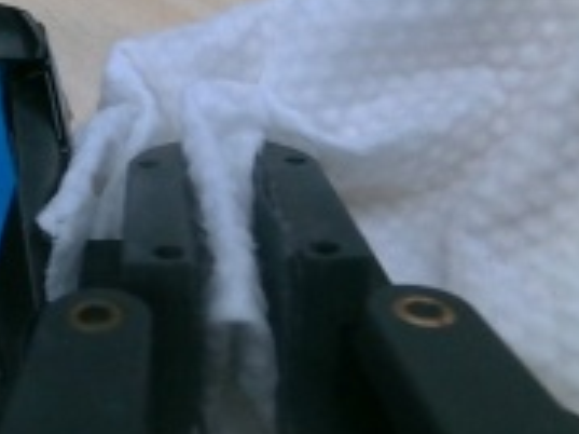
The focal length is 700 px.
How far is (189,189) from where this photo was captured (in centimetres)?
8.5

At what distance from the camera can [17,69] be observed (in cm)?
9.2

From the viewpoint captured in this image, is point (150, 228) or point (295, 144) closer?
point (150, 228)

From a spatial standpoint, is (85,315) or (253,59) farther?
(253,59)

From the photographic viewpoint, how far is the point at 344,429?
0.075m

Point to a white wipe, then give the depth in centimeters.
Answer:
[441,79], 9.9 centimeters

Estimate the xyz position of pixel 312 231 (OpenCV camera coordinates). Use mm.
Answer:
(2, 1, 74)

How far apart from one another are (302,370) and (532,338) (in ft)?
0.108

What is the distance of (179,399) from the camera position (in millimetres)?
74

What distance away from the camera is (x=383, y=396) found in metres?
0.064

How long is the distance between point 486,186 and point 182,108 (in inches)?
1.62

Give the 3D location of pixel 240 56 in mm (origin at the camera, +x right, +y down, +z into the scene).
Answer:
(-7, -23, 101)

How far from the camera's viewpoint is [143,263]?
0.069 m

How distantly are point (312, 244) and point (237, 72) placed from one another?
0.124 ft

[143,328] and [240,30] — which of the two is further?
[240,30]

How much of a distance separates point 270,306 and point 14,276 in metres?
0.030

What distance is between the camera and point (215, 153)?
9.1cm

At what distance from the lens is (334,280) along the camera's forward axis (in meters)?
0.071
